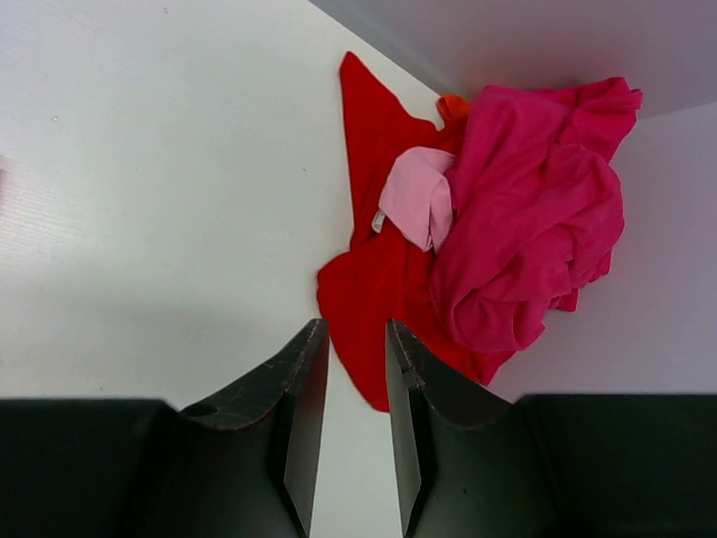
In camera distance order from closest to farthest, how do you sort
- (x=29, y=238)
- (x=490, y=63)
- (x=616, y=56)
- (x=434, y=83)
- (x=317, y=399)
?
(x=317, y=399) → (x=29, y=238) → (x=616, y=56) → (x=490, y=63) → (x=434, y=83)

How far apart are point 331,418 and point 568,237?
1.002 feet

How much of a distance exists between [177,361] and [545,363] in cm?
42.5

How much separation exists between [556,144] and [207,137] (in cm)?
33.6

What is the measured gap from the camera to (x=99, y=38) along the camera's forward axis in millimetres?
346

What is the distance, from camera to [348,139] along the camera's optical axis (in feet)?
1.56

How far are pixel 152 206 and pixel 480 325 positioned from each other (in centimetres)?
33.8

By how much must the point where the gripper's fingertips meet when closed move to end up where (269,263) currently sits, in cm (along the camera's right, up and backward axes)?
(-8.3, 2.4, -28.1)

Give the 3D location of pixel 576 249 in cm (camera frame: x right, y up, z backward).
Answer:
(22.1, 1.8, -43.7)

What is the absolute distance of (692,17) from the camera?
1.250 ft

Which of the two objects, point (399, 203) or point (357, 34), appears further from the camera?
point (357, 34)

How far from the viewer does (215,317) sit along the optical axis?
1.317 ft

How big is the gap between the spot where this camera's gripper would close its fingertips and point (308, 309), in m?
0.31

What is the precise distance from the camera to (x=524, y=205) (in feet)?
1.44

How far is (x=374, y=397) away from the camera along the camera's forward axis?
0.49m

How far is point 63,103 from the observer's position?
0.33 metres

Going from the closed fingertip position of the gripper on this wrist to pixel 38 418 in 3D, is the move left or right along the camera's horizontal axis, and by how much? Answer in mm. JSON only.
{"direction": "left", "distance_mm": 24}

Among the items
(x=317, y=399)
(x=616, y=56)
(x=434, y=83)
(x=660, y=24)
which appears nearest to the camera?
(x=317, y=399)

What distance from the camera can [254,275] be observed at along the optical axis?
421 millimetres

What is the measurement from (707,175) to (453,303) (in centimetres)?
30.4

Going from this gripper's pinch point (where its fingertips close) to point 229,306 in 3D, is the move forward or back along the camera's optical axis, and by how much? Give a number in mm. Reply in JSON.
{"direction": "forward", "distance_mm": 259}

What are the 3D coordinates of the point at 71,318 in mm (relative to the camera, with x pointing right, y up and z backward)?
(-220, -40, -339)

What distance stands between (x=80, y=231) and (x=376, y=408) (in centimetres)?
34.4

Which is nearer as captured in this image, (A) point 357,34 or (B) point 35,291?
(B) point 35,291

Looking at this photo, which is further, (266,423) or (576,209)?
(576,209)

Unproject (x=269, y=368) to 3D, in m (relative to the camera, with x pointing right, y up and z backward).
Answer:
(-0.019, -0.023, -0.098)

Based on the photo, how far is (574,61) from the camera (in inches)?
18.24
